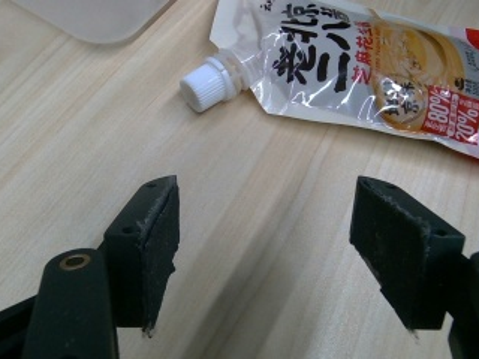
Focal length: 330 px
Input: How wide must the gripper open to fit around the white cap?
Output: 2.3 cm.
Input: i need the depth for the packet
1: 8.6 cm 2: 15.4 cm 3: 27.4 cm
Output: 2: 15.4 cm
